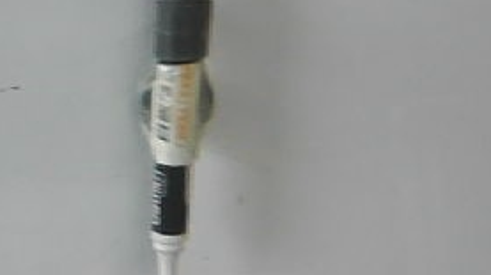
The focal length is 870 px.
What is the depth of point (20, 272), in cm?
36.9
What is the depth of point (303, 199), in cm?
36.3
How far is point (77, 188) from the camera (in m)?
0.356
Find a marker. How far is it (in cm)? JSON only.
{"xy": [179, 93], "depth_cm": 31.5}
